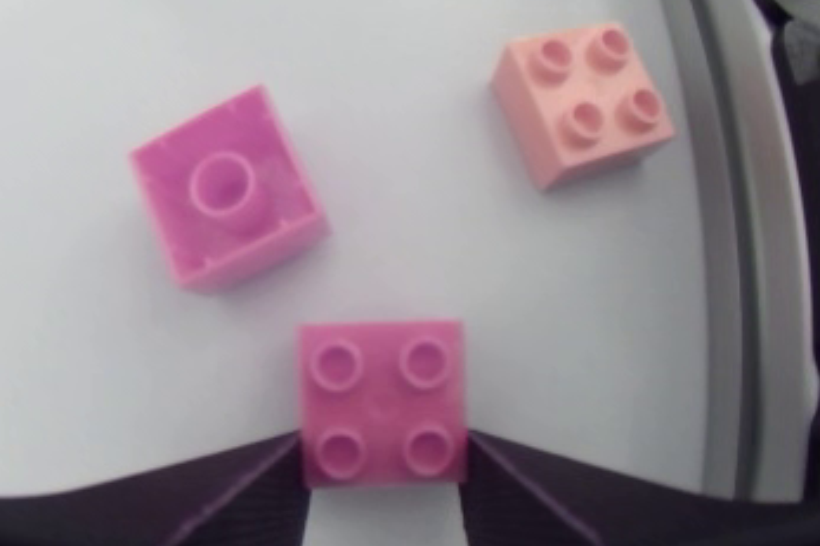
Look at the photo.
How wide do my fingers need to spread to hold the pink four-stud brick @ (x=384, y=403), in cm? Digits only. 3.0
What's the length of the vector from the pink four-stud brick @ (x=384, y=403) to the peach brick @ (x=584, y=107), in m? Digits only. 0.073
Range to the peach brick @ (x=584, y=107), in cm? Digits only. 10.3
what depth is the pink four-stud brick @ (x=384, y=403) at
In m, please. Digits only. 0.096
